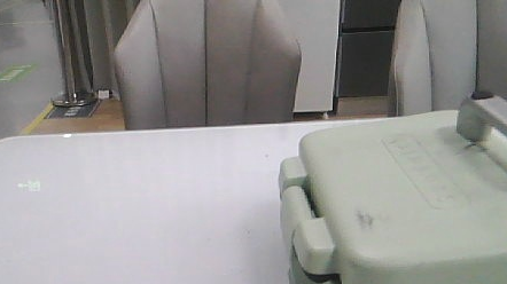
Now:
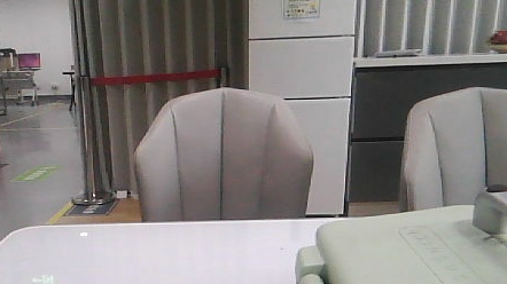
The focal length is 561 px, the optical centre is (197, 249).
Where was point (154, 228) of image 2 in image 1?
[137, 136]
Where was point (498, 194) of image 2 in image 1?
[482, 101]
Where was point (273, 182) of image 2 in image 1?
[259, 82]
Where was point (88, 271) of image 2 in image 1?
[72, 184]
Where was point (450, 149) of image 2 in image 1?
[441, 42]
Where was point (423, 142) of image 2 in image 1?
[415, 36]
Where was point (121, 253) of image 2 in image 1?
[104, 164]
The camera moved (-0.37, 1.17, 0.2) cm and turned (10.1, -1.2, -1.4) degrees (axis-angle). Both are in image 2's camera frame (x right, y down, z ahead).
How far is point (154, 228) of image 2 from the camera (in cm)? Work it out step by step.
Match in image 1: (137, 136)
Lens distortion: small
Corrected for the turn = (137, 136) rotated by (-10.1, 1.2, 1.4) degrees = (151, 235)
Shift in y = 235 - 228 = 7 px, too small to triangulate
Depth by eye ≈ 91.5 cm
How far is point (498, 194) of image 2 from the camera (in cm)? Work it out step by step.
Match in image 1: (482, 101)
Lens distortion: small
Corrected for the turn = (482, 101) rotated by (-10.1, 1.2, 1.4) degrees = (491, 209)
Shift in y = 209 - 194 = 15 px
Pixels from centre = 209 - 249 = -40 px
Depth = (focal length · move down - pixels from centre · move ahead) / shift = (561 · 1.17 - (-40) · 0.2) / 15 = (656.37 - (-8)) / 15 = 664.37 / 15 = 44.3 cm
